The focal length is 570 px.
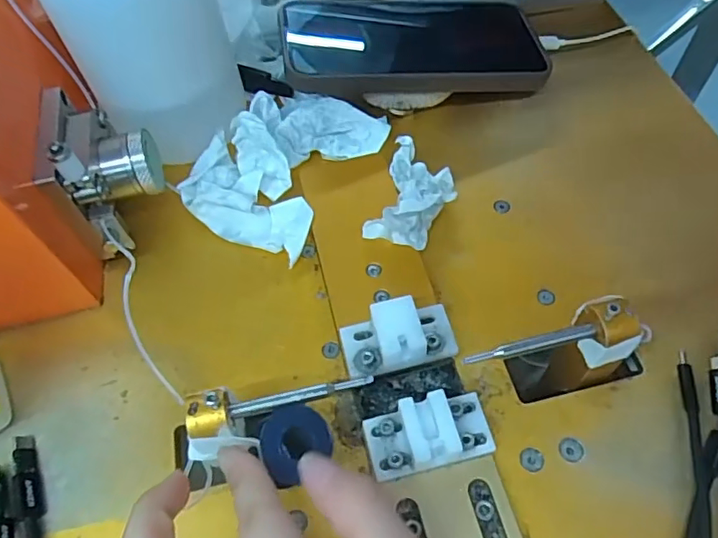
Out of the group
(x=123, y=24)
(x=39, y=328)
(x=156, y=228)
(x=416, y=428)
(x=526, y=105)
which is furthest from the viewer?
(x=526, y=105)

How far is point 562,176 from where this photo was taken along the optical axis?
328mm

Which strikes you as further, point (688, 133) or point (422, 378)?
point (688, 133)

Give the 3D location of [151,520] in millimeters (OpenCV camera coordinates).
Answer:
(-66, 80, 180)

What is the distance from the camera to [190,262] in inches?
12.25

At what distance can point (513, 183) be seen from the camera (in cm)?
32.6

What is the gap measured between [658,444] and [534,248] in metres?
0.110

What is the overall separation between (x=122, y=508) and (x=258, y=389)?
0.075 m

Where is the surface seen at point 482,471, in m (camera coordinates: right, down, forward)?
(0.051, 0.083, 0.234)

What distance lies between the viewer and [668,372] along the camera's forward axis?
25.9 cm

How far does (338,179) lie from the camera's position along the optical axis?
1.046 ft

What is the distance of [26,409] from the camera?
269mm

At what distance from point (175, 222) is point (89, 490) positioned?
0.144 m

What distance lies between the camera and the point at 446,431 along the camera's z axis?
0.741ft

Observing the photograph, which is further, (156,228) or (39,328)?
(156,228)

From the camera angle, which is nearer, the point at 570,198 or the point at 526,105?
the point at 570,198

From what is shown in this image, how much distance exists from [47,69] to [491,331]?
265 mm

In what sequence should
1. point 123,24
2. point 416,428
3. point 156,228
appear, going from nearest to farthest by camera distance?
point 416,428 → point 123,24 → point 156,228

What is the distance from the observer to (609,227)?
1.014ft

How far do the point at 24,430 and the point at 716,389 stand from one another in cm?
30.9

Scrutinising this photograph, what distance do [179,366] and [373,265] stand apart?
0.353 feet

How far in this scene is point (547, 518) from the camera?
23.2cm

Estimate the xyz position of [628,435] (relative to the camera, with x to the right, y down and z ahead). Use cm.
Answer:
(11.6, 7.2, 24.5)
